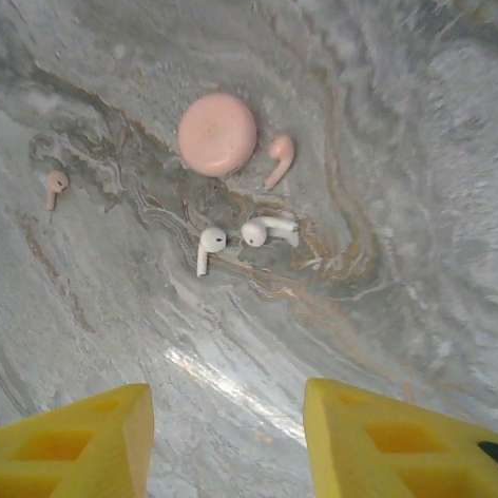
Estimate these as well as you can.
How far must I push the gripper forward so the fingertips line up with the disc seen at (217, 132), in millimeters? No need to be exact. Answer in a sentence.
Answer:
Measured along the approach axis, the fingertips are short of the disc seen at (217, 132) by 176 millimetres.
For alignment with the disc seen at (217, 132), how should the TCP move across and up or down in its own frame, in millimeters? No need to be exact. Answer in a sentence.
Answer:
In the plane perpendicular to the gripper's axis, the tool must move to align with the disc seen at (217, 132) by 4 millimetres left and 29 millimetres up.
